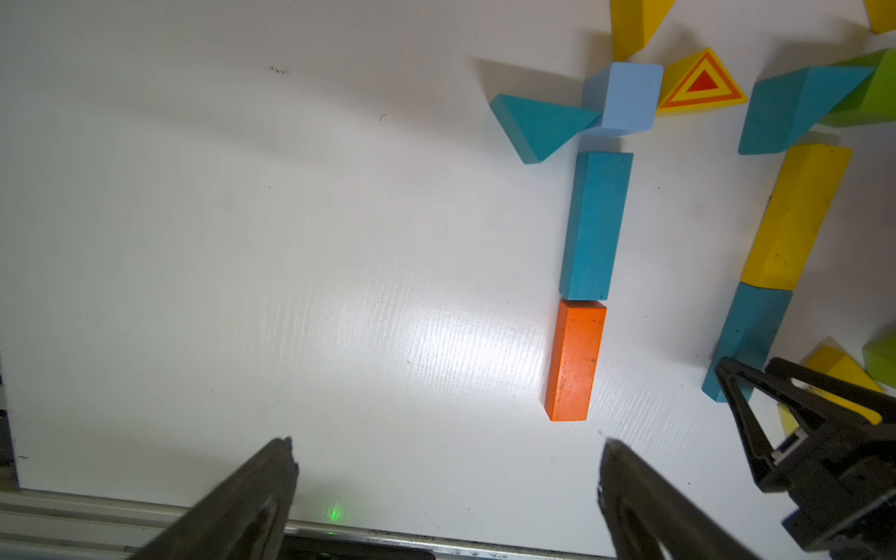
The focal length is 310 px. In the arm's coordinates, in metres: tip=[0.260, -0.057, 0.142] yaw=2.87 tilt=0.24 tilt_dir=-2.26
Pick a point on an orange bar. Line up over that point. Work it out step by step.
Orange bar: pixel (577, 335)
Where the gripper would land: (430, 304)
Error right in the picture ≈ 0.103 m
Error up in the picture ≈ -0.020 m
Picture right, in the arm's axes = (cos(yaw), sin(yaw)) = (cos(2.87), sin(2.87)) = (-0.963, 0.268)
Picture up, in the arm's axes = (-sin(yaw), cos(yaw)) = (-0.268, -0.963)
Move = error right * picture right + error up * picture up = 0.103 * (-0.963, 0.268) + (-0.020) * (-0.268, -0.963) = (-0.094, 0.047) m
Goal = tip + move = (0.260, -0.057) + (-0.094, 0.047) = (0.166, -0.010) m
Distance to move = sqrt((-0.094)^2 + 0.047^2) = 0.105 m
Lined up before moving (within 0.02 m)? 0.105 >= 0.02, so no
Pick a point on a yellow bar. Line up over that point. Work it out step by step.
Yellow bar: pixel (813, 168)
Where the gripper would land: (430, 304)
Error right in the picture ≈ 0.249 m
Error up in the picture ≈ 0.086 m
Picture right, in the arm's axes = (cos(yaw), sin(yaw)) = (cos(2.87), sin(2.87)) = (-0.963, 0.268)
Picture up, in the arm's axes = (-sin(yaw), cos(yaw)) = (-0.268, -0.963)
Move = error right * picture right + error up * picture up = 0.249 * (-0.963, 0.268) + 0.086 * (-0.268, -0.963) = (-0.263, -0.016) m
Goal = tip + move = (0.260, -0.057) + (-0.263, -0.016) = (-0.003, -0.073) m
Distance to move = sqrt((-0.263)^2 + (-0.016)^2) = 0.263 m
Lined up before moving (within 0.02 m)? 0.263 >= 0.02, so no
